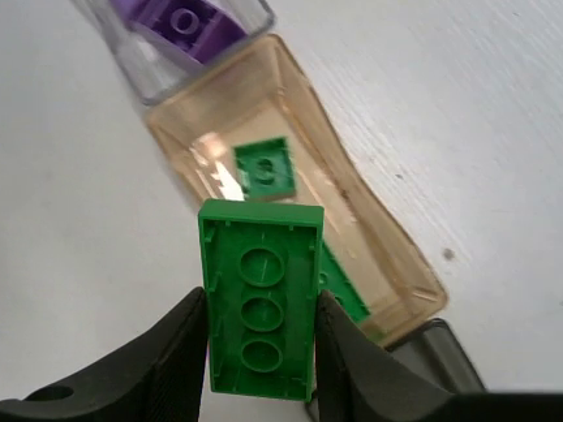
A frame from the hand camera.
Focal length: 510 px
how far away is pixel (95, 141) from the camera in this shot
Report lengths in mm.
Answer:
It's roughly 331 millimeters from the lens.
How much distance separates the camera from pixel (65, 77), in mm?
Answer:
Pixel (65, 77) sits about 337 millimeters away.
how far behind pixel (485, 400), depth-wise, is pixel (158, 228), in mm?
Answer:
It's 288 millimeters deeper.
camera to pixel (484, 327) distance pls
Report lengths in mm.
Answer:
Close to 299 millimeters.
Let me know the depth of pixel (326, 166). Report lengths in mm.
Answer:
Close to 316 millimeters.
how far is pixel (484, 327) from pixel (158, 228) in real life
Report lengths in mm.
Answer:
About 208 millimeters apart.
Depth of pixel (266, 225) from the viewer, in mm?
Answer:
Close to 131 millimeters.
